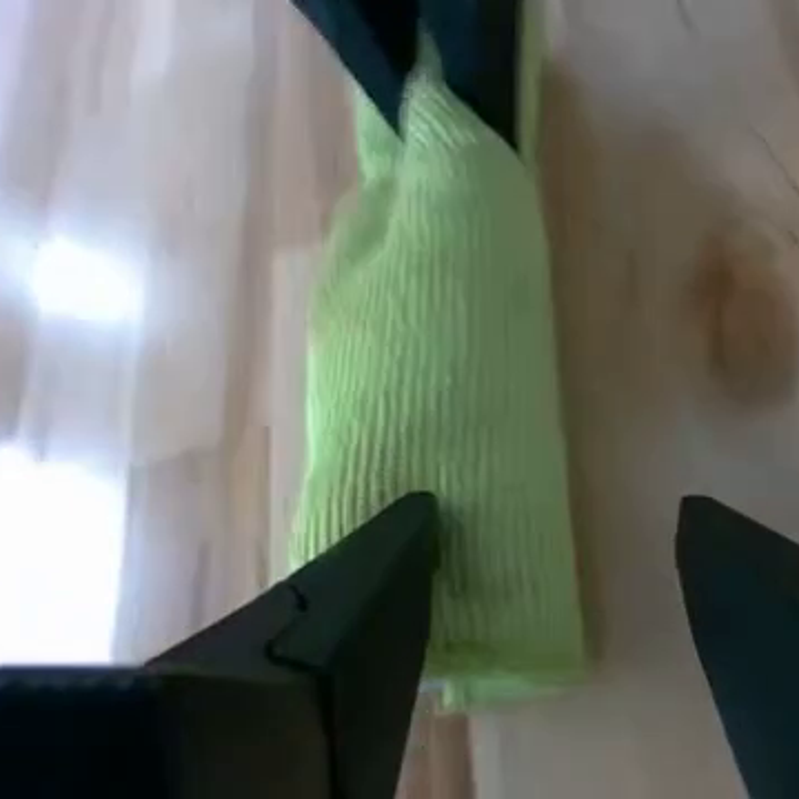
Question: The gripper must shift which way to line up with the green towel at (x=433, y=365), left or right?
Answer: left

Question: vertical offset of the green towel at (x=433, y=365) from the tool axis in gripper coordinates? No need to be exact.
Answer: 2 cm up

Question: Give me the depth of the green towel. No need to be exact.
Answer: about 12 cm

